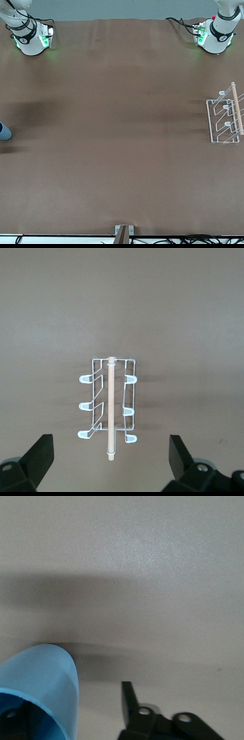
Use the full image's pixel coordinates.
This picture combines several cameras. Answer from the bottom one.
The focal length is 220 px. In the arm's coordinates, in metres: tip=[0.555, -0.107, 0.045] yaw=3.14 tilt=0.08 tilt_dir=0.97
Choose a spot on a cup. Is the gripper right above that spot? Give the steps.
Cup: pixel (38, 687)
Spot straight below the gripper: (83, 691)
Offset right in the image ~ -0.021 m
Offset up in the image ~ 0.024 m
Image right, in the arm's axes = (cos(yaw), sin(yaw)) = (cos(3.14), sin(3.14)) = (-1.000, 0.002)
Image up, in the arm's axes = (-sin(yaw), cos(yaw)) = (-0.002, -1.000)
Move = offset right * image right + offset up * image up = -0.021 * (-1.000, 0.002) + 0.024 * (-0.002, -1.000) = (0.021, -0.024) m
New position = tip + move = (0.555, -0.107) + (0.021, -0.024) = (0.576, -0.131) m
Length of the move = sqrt(0.021**2 + (-0.024)**2) = 0.032 m
Lined up (within 0.02 m)? 0.032 >= 0.02, so no
